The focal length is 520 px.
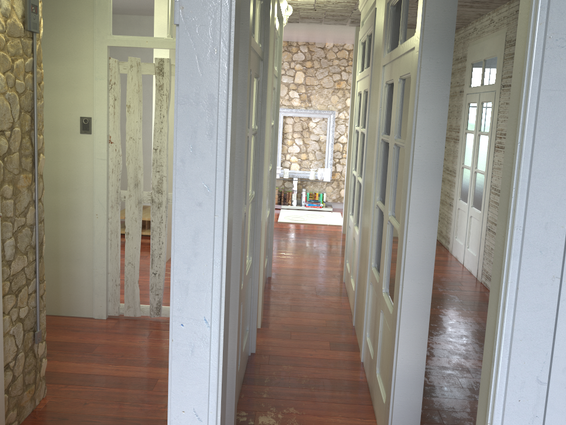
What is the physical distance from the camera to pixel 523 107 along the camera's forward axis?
1.19m

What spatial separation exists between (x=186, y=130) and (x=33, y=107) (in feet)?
6.41

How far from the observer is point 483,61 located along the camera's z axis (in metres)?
5.92

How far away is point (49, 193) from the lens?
13.7ft

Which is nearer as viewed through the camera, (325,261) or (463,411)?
(463,411)

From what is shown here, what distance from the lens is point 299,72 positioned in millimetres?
9305

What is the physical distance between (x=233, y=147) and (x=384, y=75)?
237cm

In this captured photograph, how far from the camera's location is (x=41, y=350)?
310 cm

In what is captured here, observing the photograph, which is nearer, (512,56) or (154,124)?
(154,124)

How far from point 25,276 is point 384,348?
2.01 m

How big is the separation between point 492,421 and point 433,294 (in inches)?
162

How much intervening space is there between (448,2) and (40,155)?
7.39 feet

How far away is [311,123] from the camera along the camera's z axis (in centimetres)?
948

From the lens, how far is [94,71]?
3968mm

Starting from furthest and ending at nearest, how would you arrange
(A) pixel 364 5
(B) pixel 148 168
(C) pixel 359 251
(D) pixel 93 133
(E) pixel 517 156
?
(B) pixel 148 168 > (A) pixel 364 5 > (C) pixel 359 251 > (D) pixel 93 133 > (E) pixel 517 156

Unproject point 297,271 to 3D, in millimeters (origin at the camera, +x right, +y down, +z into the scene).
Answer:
(161, 649, 5857)

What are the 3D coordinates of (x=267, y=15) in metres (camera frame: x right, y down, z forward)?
(-0.10, -1.32, 3.42)

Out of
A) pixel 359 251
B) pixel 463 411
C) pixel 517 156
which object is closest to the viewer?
pixel 517 156

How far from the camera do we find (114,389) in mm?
3311

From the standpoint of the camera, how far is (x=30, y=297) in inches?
115

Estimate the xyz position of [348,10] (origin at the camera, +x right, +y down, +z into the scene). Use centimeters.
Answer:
(79, -242, 612)

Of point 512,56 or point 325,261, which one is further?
point 325,261

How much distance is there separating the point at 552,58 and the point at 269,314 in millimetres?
3739
